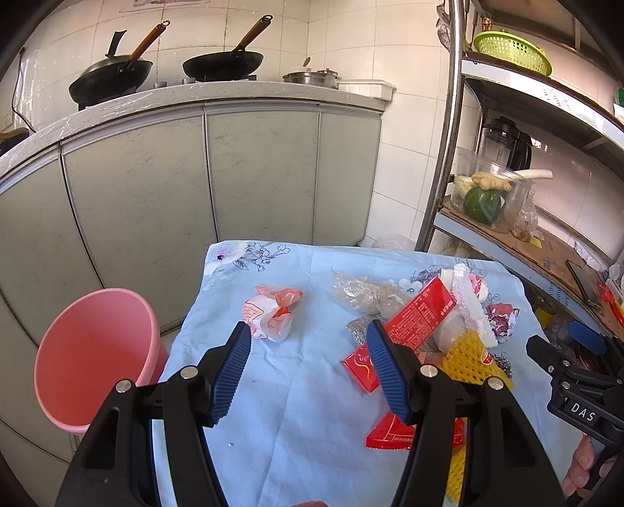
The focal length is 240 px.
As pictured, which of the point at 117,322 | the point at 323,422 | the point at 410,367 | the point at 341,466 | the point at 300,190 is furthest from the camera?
the point at 300,190

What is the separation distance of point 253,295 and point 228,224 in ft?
1.575

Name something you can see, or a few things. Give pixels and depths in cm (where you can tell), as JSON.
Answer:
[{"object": "crumpled orange-white bag", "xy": [273, 314], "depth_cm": 22.4}, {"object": "pink bin", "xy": [94, 359]}, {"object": "blue floral cloth", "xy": [296, 421], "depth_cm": 17.7}]

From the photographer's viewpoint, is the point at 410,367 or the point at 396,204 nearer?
the point at 410,367

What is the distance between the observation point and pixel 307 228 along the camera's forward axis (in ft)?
3.138

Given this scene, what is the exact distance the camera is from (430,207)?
20.78 inches

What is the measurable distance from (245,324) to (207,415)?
0.055 meters

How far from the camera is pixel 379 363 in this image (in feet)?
0.324

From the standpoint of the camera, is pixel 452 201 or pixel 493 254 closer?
pixel 493 254

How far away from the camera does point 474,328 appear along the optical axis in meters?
0.196

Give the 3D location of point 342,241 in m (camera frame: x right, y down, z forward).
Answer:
(0.157, -0.113, 1.167)

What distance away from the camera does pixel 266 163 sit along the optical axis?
69.0cm

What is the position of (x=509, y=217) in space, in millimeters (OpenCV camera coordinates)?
(489, -117, 432)

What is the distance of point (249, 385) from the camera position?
0.660 ft

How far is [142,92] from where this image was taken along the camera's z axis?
338mm

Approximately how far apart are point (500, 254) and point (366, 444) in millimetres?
491

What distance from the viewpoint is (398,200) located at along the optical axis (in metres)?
1.036

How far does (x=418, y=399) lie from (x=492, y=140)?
79.8cm
